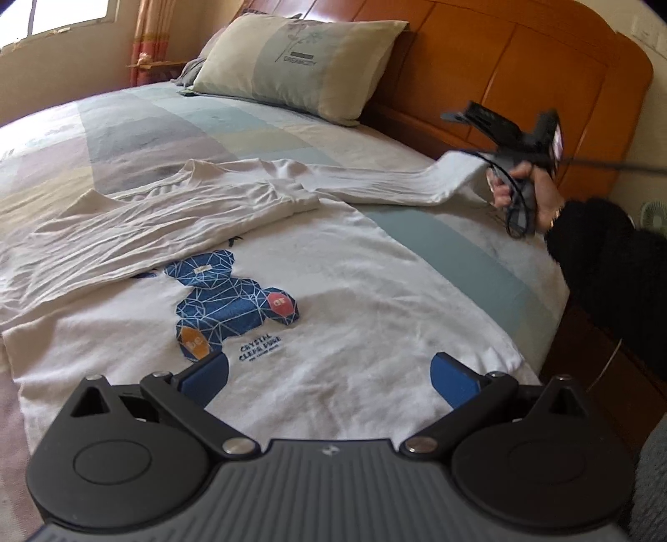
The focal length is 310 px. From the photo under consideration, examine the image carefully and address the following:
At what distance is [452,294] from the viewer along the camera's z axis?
0.322m

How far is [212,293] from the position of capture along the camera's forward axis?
0.833ft

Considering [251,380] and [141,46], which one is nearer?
[251,380]

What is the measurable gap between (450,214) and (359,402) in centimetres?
37.7

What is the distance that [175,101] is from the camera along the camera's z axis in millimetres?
777

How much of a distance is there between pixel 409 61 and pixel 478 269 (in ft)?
2.229

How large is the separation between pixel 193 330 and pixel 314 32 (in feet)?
2.841

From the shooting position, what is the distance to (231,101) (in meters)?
0.799

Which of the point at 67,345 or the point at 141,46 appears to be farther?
the point at 141,46

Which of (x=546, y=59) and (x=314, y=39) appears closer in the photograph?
(x=546, y=59)

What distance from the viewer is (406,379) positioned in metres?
0.236

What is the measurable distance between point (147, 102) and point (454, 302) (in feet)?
3.355

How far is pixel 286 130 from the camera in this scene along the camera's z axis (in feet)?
2.081

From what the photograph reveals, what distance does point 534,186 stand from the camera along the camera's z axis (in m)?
0.347

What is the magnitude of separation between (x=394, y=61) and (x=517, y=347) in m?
0.826

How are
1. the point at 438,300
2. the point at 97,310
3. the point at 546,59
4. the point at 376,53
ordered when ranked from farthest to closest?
1. the point at 376,53
2. the point at 546,59
3. the point at 438,300
4. the point at 97,310

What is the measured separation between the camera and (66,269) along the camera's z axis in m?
0.226

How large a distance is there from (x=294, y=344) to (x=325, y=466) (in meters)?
0.186

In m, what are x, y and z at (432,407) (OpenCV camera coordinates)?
(0.079, 0.097, 0.218)

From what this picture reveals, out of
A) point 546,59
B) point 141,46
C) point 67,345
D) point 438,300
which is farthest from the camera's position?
point 141,46

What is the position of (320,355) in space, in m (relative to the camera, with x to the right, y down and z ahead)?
(-0.008, 0.057, 0.237)

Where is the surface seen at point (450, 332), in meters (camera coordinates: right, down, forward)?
(0.117, 0.050, 0.285)

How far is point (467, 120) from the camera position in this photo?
37.4cm
